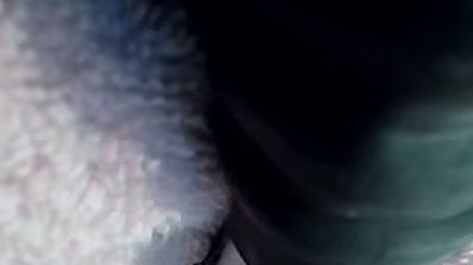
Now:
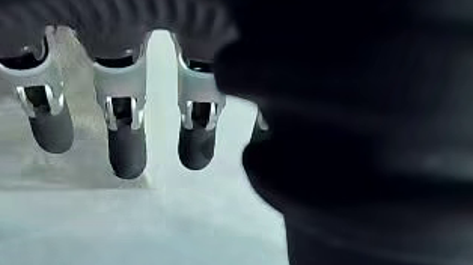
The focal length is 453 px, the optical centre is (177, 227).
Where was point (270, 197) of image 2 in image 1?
on the gripper
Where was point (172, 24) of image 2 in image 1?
on the gripper
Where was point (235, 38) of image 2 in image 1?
on the gripper
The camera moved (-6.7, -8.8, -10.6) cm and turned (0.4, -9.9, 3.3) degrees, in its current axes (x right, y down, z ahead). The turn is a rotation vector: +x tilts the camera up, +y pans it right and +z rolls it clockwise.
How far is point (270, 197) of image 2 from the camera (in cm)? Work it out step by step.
Match in image 1: it moves with the camera, so can't triangulate
Depth ≈ 6.8 cm
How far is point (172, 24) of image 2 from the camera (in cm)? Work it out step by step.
Match in image 1: it moves with the camera, so can't triangulate
Depth ≈ 7.5 cm
